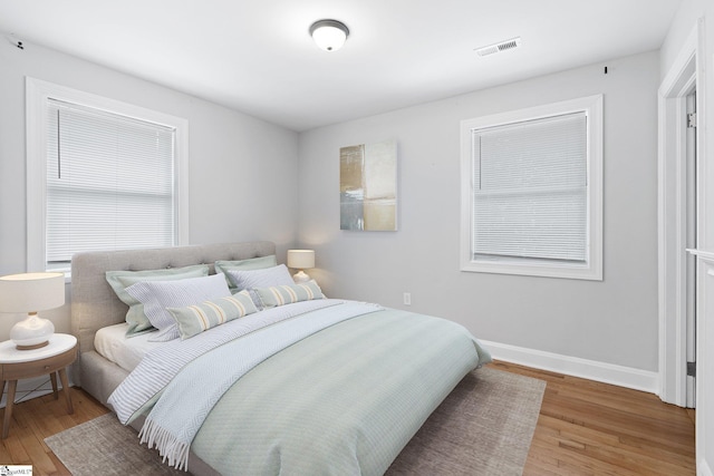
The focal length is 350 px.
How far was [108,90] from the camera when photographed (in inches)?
109

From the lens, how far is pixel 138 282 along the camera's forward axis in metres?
2.54

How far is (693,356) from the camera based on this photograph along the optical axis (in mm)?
2281

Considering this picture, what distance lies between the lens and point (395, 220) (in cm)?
369

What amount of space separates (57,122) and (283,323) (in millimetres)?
2239

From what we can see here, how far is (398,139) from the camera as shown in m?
3.69

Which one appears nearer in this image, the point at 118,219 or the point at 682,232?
the point at 682,232

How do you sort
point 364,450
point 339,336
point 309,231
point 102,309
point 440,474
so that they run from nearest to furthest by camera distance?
point 364,450
point 440,474
point 339,336
point 102,309
point 309,231

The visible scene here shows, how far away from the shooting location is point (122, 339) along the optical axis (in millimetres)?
2303

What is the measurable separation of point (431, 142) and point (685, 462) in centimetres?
287

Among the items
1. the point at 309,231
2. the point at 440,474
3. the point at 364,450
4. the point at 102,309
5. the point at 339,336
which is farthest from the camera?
the point at 309,231

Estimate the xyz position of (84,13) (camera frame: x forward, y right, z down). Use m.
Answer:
(2.08, -1.63, -1.34)

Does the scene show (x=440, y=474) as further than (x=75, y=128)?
No

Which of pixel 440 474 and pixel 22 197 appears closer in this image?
pixel 440 474

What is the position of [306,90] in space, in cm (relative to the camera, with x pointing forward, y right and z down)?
(321, -47, -136)

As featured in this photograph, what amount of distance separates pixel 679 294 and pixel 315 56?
298 cm

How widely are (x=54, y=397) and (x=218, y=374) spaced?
5.60 ft

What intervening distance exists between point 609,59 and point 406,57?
155cm

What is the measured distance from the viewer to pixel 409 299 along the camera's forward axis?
3656mm

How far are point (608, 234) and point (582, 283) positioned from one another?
427 millimetres

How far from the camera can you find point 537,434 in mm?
2023

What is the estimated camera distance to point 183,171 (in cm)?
325

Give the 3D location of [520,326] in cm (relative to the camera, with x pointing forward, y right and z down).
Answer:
(307, 144, 78)
